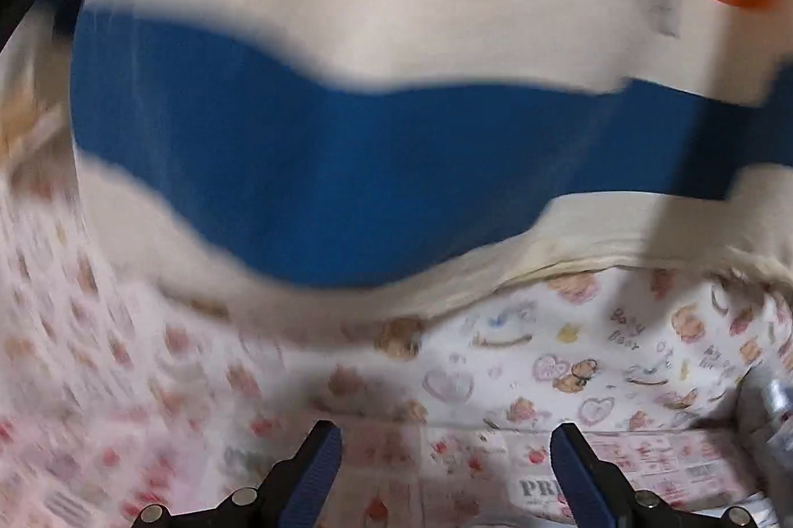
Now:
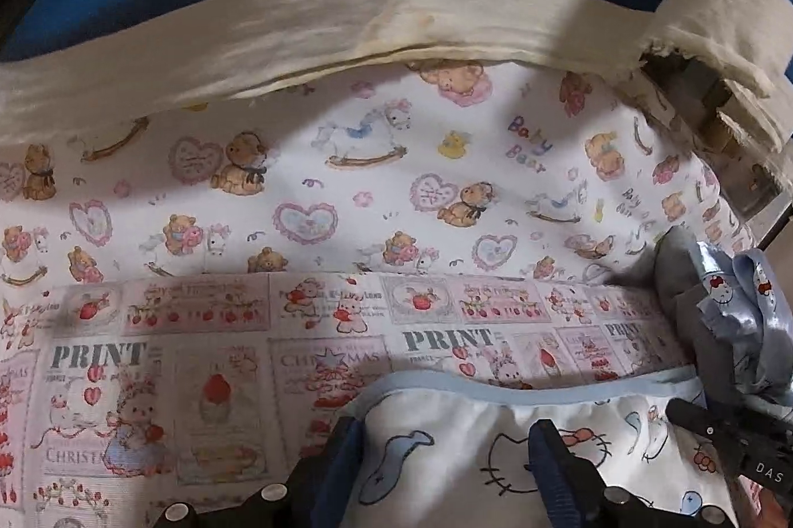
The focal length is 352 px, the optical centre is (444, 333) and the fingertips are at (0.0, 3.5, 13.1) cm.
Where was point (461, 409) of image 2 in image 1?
out of view
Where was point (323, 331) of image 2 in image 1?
[460, 476]
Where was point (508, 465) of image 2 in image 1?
out of view
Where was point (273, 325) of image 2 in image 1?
[422, 468]
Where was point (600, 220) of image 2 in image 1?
[685, 378]
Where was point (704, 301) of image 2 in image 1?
[774, 437]
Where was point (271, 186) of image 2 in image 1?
[423, 356]
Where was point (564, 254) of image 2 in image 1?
[655, 408]
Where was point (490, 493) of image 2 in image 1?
out of view
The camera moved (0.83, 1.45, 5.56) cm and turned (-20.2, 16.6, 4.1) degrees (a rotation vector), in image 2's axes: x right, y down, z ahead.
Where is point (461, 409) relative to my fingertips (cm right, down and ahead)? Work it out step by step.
In image 1: out of view, so can't triangulate
Estimated depth ≈ 13.6 cm
Right of the camera = (x - centre x) × depth / focal length = (461 - 444) × 13.6 / 352 = 0.7 cm
Down from the camera = (y - centre y) × depth / focal length = (409 - 333) × 13.6 / 352 = 2.9 cm
From the fingertips = (right, down, depth) - fingertips = (0.7, 2.9, 13.6) - (0.0, 3.5, 13.1) = (0.7, -0.6, 0.5) cm
Would closing now pinch that exact spot? maybe
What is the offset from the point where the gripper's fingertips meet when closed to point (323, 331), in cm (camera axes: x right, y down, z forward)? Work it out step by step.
In image 1: (460, 476)
Lens distortion: too large to triangulate
Estimated depth ≈ 15.1 cm
Right of the camera ≈ -5.4 cm
Down from the camera ≈ -0.1 cm
From the fingertips = (right, down, depth) - fingertips = (-5.4, -0.1, 15.1) - (0.0, 3.5, 13.1) = (-5.4, -3.6, 2.0) cm
Would closing now pinch that exact spot? no
